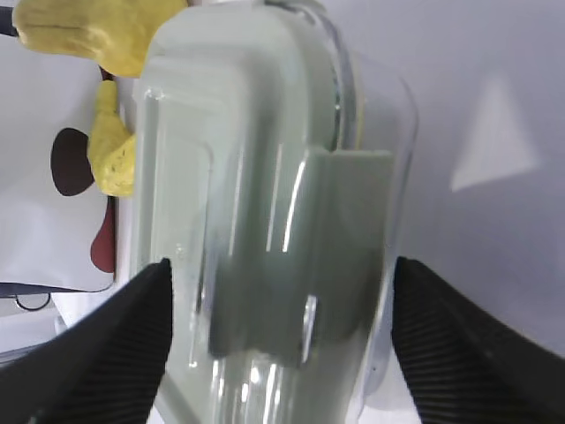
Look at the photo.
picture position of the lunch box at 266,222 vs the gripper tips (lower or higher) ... higher
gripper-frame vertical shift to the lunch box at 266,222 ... up 0.026 metres
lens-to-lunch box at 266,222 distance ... 0.102 metres
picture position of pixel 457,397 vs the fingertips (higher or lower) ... lower
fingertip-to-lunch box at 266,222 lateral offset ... left 0.003 metres
